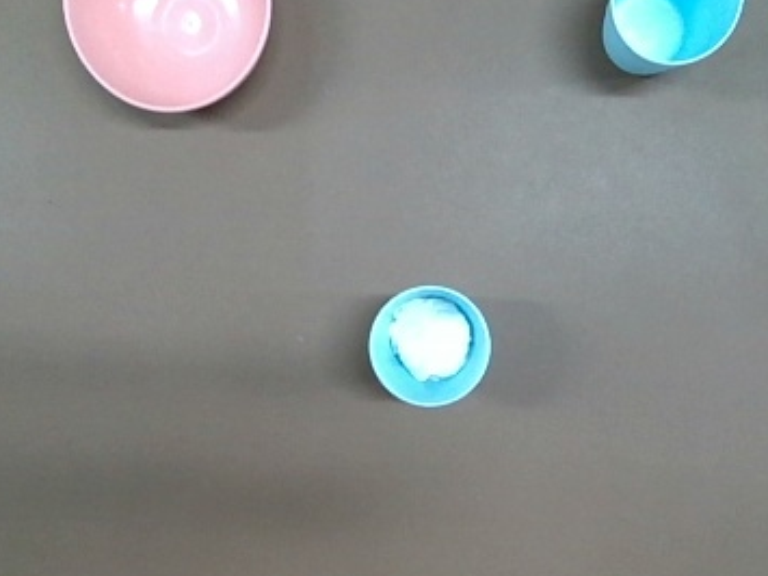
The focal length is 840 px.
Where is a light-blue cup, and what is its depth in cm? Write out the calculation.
Position in the image: (676, 5)
Endpoints: (608, 1), (743, 1)
Size in pixels = 743 - 608 = 135 px
True size ~ 8.5 cm
Distance = focal length * true size / size in pixels = 840 * 8.5 / 135 = 52.9 cm
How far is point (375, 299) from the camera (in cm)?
60.7
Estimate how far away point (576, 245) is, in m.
0.592
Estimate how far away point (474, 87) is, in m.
0.576
